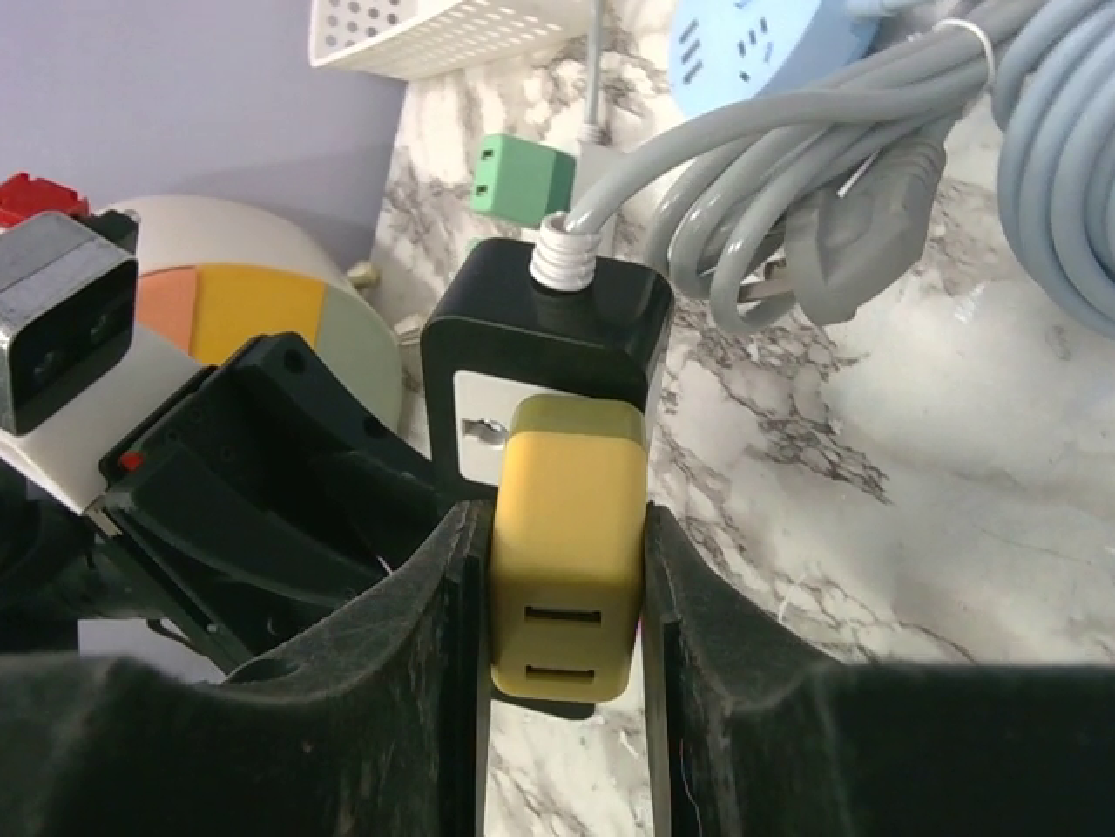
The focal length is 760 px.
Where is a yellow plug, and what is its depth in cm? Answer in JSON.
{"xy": [574, 471], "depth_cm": 13.6}
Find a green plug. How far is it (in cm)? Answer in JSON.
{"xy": [523, 170], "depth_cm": 39.0}
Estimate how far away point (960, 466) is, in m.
0.271
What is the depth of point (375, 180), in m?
0.717
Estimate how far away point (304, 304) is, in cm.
52.2
